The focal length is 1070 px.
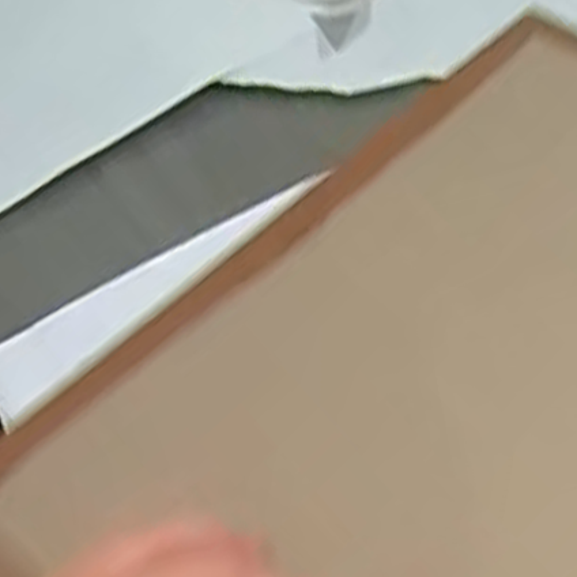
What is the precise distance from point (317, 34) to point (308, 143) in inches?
2.47

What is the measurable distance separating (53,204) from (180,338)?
0.367 ft

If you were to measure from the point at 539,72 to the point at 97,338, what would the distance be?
243mm

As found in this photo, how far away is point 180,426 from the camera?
1.260 ft

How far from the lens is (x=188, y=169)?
0.519 meters

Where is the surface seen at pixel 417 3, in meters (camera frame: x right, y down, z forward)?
(0.067, -0.150, 0.550)

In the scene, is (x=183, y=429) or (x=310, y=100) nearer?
(x=183, y=429)

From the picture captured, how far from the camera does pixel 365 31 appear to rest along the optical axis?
0.544 m

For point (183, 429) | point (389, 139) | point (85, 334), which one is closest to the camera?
point (183, 429)

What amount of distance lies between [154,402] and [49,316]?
0.069 metres

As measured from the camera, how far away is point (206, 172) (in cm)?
51.9

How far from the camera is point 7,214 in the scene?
1.605 feet

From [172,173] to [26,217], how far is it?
7.0 centimetres

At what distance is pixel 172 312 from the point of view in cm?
44.2

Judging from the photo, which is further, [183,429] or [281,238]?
[281,238]

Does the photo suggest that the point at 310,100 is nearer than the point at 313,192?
No

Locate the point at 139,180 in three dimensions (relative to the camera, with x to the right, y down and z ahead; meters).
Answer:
(-0.071, -0.052, 0.517)

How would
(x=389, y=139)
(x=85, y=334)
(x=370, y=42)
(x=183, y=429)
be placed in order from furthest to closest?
1. (x=370, y=42)
2. (x=389, y=139)
3. (x=85, y=334)
4. (x=183, y=429)

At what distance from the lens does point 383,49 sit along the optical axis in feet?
1.761

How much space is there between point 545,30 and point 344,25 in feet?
0.339

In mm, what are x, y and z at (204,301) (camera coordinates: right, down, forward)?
(-34, 5, 445)

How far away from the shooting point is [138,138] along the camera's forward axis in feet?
1.677

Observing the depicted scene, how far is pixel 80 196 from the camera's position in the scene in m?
0.505
